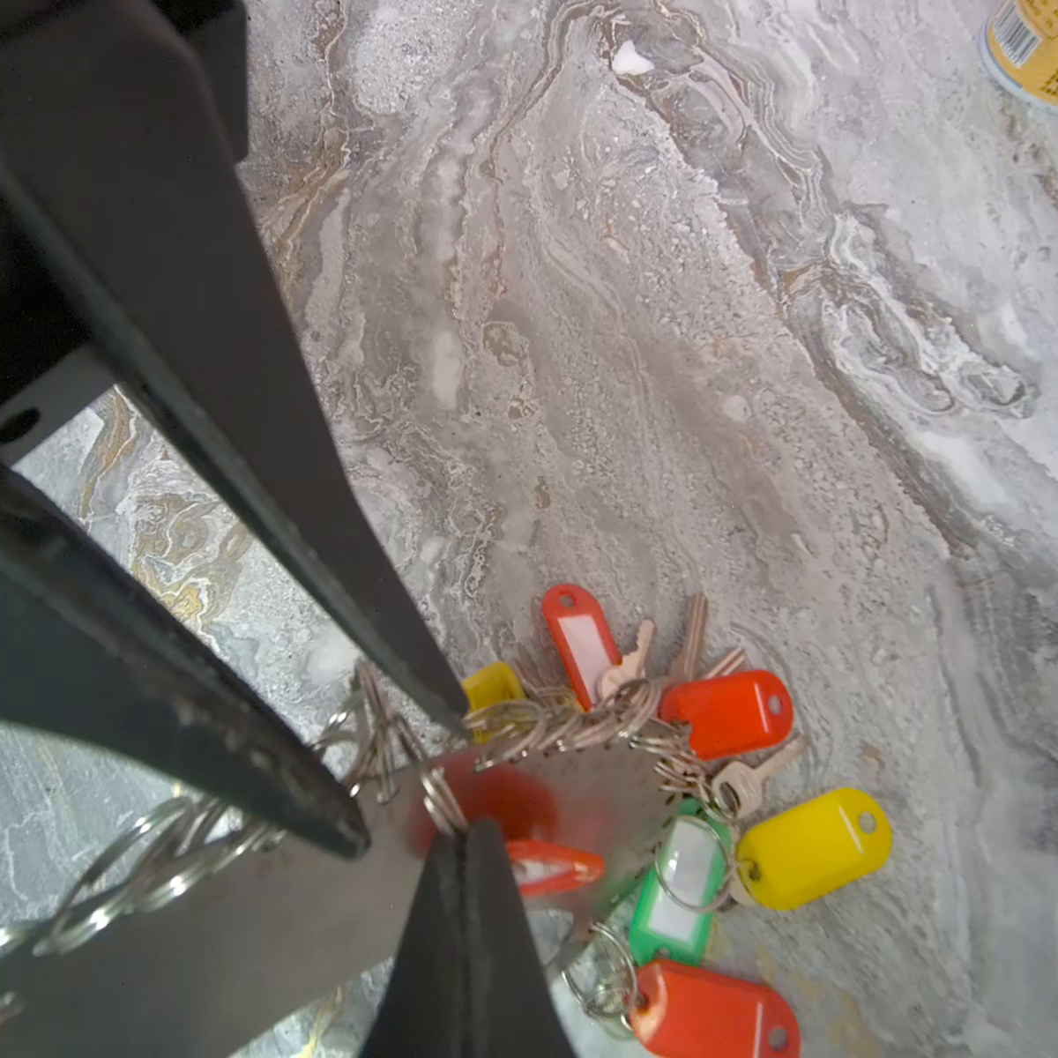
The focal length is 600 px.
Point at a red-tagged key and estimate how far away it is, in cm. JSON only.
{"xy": [708, 1016], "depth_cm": 16.1}
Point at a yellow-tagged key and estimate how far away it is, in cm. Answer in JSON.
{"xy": [825, 843], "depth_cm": 16.7}
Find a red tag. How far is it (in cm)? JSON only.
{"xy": [573, 611], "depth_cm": 20.3}
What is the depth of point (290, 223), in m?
0.267
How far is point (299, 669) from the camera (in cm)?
20.8
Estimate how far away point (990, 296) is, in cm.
23.9
